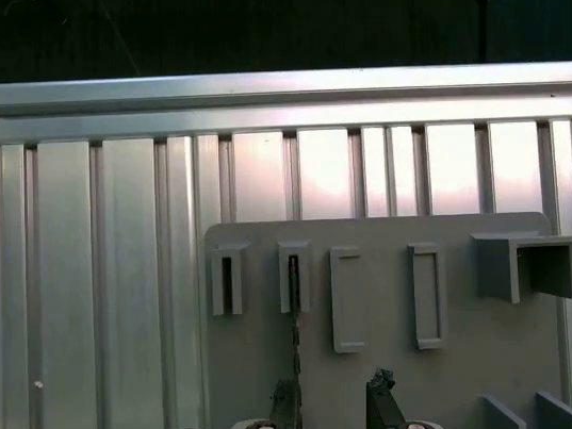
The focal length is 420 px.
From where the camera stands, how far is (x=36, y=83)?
0.26 metres

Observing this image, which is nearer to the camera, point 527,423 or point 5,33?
point 527,423

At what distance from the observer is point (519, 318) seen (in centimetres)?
24.5

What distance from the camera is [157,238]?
0.26 m

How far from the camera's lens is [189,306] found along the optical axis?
25.4 cm

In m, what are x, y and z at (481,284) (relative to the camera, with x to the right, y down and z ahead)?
(0.114, 0.041, 0.240)

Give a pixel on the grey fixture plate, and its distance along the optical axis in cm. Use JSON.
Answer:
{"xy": [453, 383], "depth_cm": 24.3}

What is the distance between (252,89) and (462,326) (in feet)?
0.62

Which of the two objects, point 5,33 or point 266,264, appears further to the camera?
point 5,33

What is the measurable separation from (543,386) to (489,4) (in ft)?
3.77

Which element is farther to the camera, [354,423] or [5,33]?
[5,33]

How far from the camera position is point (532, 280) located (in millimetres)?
244

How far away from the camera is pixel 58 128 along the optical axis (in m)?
0.26

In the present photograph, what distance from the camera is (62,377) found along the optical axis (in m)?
0.25

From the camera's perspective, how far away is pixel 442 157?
0.844 feet

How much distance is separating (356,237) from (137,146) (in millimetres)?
143

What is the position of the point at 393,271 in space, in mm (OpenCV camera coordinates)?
(63, 34, 245)

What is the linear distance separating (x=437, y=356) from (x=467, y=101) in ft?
0.51
